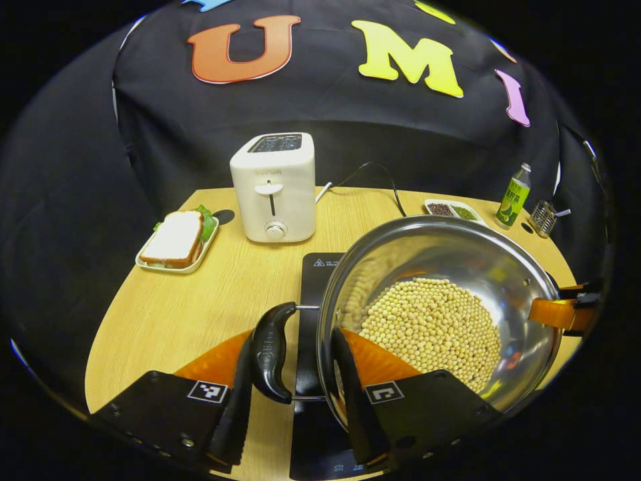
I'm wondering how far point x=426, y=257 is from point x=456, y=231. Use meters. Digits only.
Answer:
0.048
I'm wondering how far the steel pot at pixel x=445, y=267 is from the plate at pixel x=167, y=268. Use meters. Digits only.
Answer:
0.385
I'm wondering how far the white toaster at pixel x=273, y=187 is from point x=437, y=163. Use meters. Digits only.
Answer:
0.533
